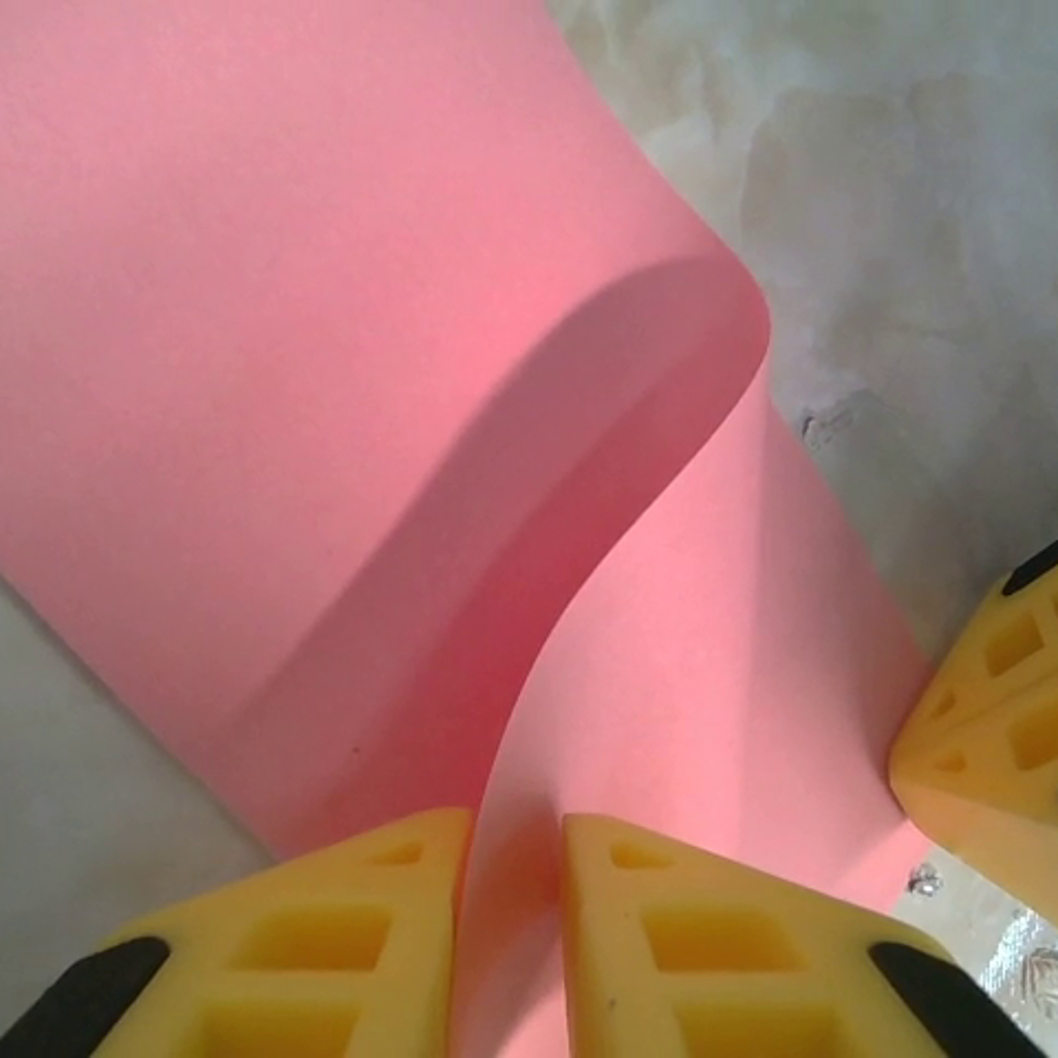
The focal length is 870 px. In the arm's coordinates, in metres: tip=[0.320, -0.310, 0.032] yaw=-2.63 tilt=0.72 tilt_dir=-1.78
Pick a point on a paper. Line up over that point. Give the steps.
Paper: at (294, 331)
Going straight down, the gripper lands at: (466, 825)
Gap right in the picture ~ -0.021 m
Gap up in the picture ~ 0.058 m
Picture right, in the arm's axes = (cos(yaw), sin(yaw)) = (cos(-2.63), sin(-2.63)) = (-0.872, -0.490)
Picture up, in the arm's axes = (-sin(yaw), cos(yaw)) = (0.490, -0.872)
Move = gap right * picture right + gap up * picture up = -0.021 * (-0.872, -0.490) + 0.058 * (0.490, -0.872) = (0.047, -0.040) m
Target = tip + move = (0.320, -0.310) + (0.047, -0.040) = (0.367, -0.350) m
Distance to move = sqrt(0.047**2 + (-0.040)**2) = 0.062 m
Lined up to begin with (within 0.02 m)? 0.062 >= 0.02, so no
